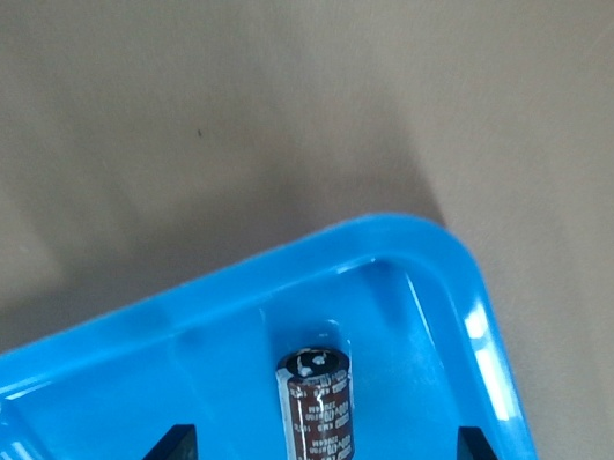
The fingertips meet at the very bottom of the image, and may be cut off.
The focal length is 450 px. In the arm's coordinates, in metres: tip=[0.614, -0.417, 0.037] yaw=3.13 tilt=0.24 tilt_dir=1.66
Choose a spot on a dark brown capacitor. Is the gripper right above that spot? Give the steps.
Dark brown capacitor: at (319, 412)
Going straight down, the gripper lands at: (328, 429)
Gap right in the image ≈ -0.002 m
Gap up in the image ≈ 0.008 m
Image right, in the arm's axes = (cos(yaw), sin(yaw)) = (cos(3.13), sin(3.13)) = (-1.000, 0.012)
Image up, in the arm's axes = (-sin(yaw), cos(yaw)) = (-0.012, -1.000)
Move = gap right * image right + gap up * image up = -0.002 * (-1.000, 0.012) + 0.008 * (-0.012, -1.000) = (0.002, -0.008) m
New position = tip + move = (0.614, -0.417) + (0.002, -0.008) = (0.616, -0.425) m
Distance to move = sqrt(0.002^2 + (-0.008)^2) = 0.008 m
Lined up (within 0.02 m)? 0.008 < 0.02, so yes
